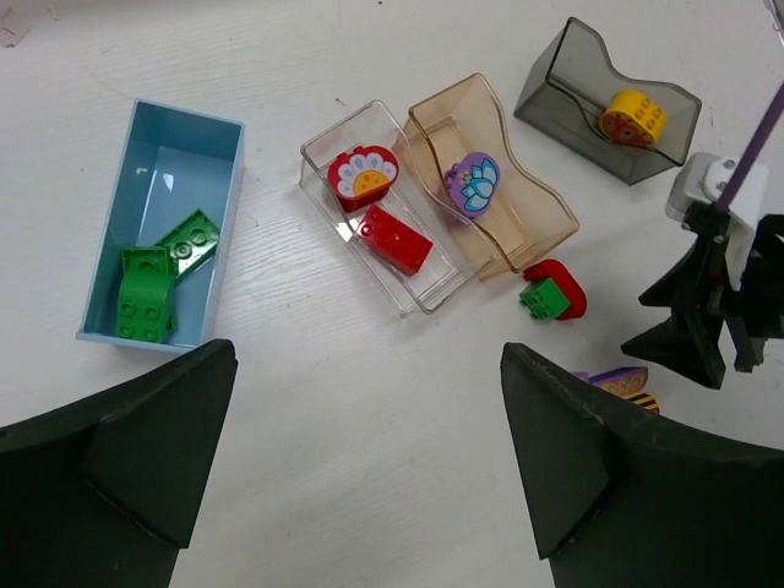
Input: Dragging the green brick at (543,297) to the right in the image: away from the centre or toward the centre?
Output: away from the centre
Input: Told to pick the object farther left in the photo, which should the robot choose: the green brick at (543,297) or the red lego at (393,239)?
Output: the red lego
